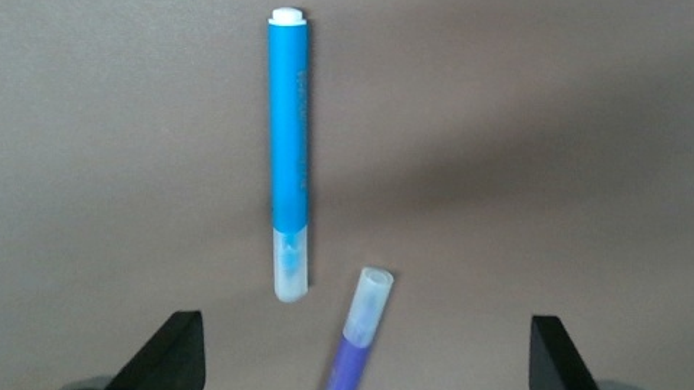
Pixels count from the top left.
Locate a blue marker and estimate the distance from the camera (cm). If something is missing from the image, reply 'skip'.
column 286, row 153, 24.3 cm
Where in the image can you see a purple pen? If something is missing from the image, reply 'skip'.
column 344, row 370
